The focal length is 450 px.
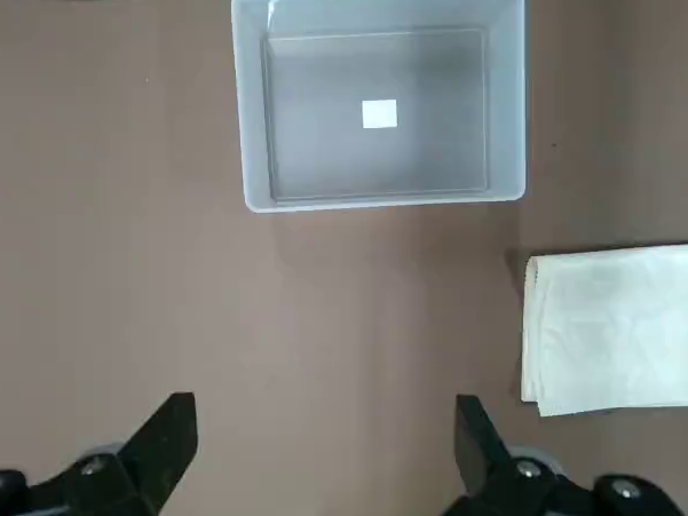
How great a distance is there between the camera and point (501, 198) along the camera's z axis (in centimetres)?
51.1

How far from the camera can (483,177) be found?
1.985ft

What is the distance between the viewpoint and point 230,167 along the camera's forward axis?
606mm

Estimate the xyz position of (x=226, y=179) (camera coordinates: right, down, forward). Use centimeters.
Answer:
(-16.1, -10.8, 60.8)

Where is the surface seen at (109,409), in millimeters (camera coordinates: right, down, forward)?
(-343, 221, 650)

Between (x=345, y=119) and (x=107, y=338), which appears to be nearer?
(x=345, y=119)

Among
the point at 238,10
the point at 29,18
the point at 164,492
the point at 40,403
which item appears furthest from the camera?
the point at 40,403

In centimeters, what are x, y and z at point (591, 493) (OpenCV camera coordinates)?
(5.4, 5.2, 9.5)

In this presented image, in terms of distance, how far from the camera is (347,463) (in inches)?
25.71

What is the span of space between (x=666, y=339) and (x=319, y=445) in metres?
0.514

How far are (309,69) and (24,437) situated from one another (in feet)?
2.205

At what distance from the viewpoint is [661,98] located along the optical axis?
583mm

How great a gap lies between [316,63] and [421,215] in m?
0.247

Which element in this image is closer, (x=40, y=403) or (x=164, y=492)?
(x=164, y=492)

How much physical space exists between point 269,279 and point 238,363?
0.427ft

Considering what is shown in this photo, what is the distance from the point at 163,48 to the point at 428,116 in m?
0.364

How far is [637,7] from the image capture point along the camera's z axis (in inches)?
22.46

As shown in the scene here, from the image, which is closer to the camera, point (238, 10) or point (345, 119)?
point (238, 10)

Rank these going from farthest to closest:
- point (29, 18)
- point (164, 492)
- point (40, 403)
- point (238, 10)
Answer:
point (40, 403) > point (29, 18) > point (238, 10) > point (164, 492)

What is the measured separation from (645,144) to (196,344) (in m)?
0.681

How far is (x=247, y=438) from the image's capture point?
2.138 ft

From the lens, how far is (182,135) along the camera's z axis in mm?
602

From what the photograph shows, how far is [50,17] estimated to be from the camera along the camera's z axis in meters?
0.587
